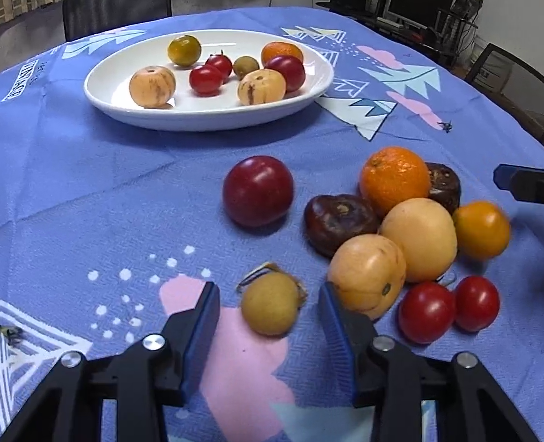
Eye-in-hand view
Q: Along the viewing direction, how far away is the white oval plate at (108, 105)?
A: 9 centimeters
B: 18 centimeters
C: 33 centimeters
D: 5 centimeters
A: B
Q: Farther one, the blue tablecloth at (59, 208) or the small tan longan-like fruit at (270, 303)?
A: the blue tablecloth
B: the small tan longan-like fruit
A: A
Q: For this photo, is the surface at (375, 19) or the yellow-orange citrus at (481, 229) closer to the camera?
A: the surface at (375, 19)
B: the yellow-orange citrus at (481, 229)
A: B
Q: Is the green-yellow citrus at (184, 50) nearer to the point the photo was taken from than the surface at (305, 384)?
A: No
B: Yes
A: A
Q: Of the surface at (285, 71) and the surface at (482, 326), is the latter farther from the camera?
A: No
B: Yes
A: A
Q: 4 centimeters — is the surface at (247, 431) closer than that to the camera?
A: No
B: Yes
A: A
Q: For this image, determine the depth of the surface at (438, 210).
A: 13 centimeters
B: 7 centimeters
A: A
Q: Checking: how far is the small tan longan-like fruit at (270, 303) from the green-yellow citrus at (184, 50)?
A: 64 centimeters
B: 94 centimeters
C: 43 centimeters
D: 29 centimeters
A: D
